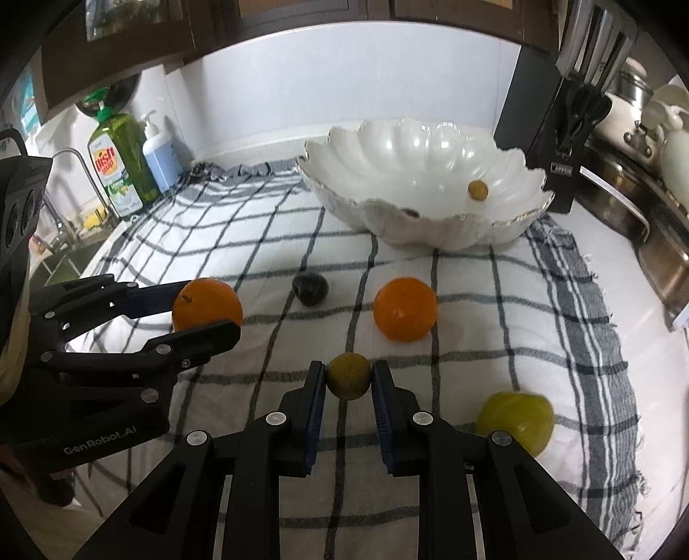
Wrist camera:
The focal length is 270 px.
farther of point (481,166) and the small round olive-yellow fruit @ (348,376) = Point (481,166).
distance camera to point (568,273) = 8.3 in.
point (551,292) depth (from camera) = 7.8 in.
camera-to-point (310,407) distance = 3.4 in.
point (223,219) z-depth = 12.6 in.
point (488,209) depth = 10.6 in.
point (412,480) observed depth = 4.9 in.
